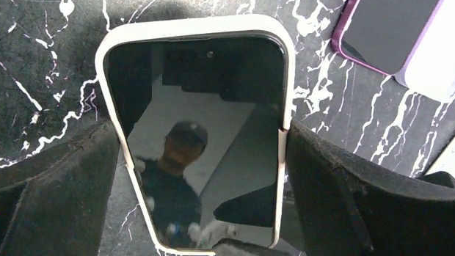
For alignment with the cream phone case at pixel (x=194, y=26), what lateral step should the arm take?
Left by 2 mm
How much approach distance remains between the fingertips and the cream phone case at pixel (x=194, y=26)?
11 mm
